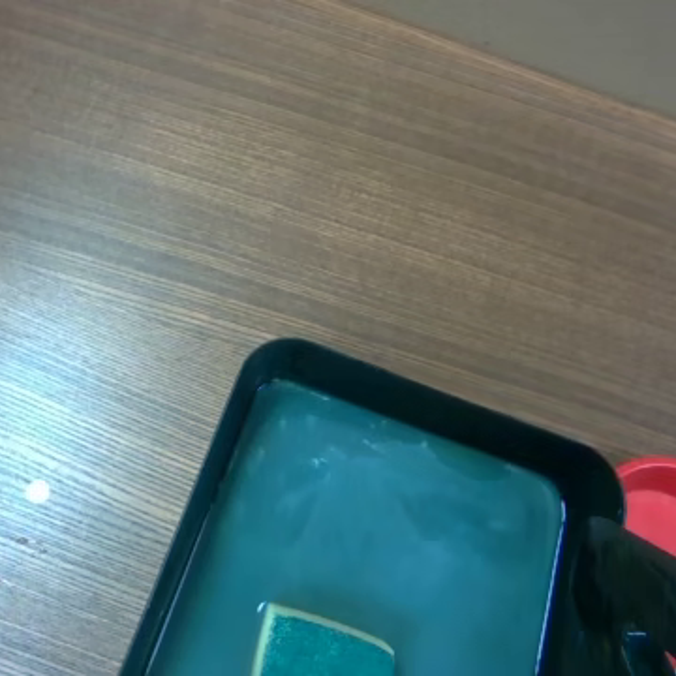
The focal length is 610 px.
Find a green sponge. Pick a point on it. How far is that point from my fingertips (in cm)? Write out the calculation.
Where the fingertips would meet: pixel (265, 554), depth ≈ 9.5 cm
Green sponge: pixel (310, 646), depth ≈ 25.1 cm
Ahead = object depth - fingertip depth = 25.1 - 9.5 = 15.6 cm
Right of the fingertips ≈ 1.7 cm
Down from the fingertips ≈ 9.4 cm
Distance = √(ahead² + right² + down²) = √(15.6² + 1.7² + 9.4²) = 18.3 cm
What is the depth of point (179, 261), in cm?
34.8
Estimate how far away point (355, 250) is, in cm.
36.0
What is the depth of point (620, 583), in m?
0.082
